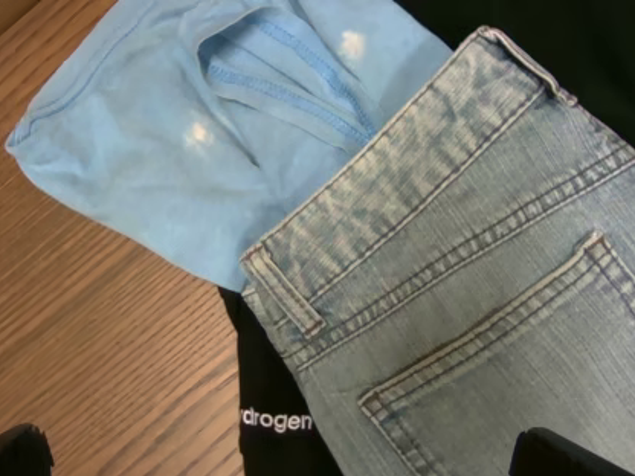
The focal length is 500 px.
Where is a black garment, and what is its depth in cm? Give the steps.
Position in the image: (286, 452)
Edges: (239, 427), (302, 395)
Size in the image = √((302 - 239)² + (427 - 395)²) = 71 px
Actual size ≈ 3.9 cm
Depth = focal length · actual size / size in the image = 500 · 3.9 / 71 = 27.5 cm
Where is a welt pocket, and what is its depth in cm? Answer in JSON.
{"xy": [574, 365], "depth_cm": 21.9}
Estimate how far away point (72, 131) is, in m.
0.292
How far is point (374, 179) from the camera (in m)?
0.233
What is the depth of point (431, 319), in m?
0.231
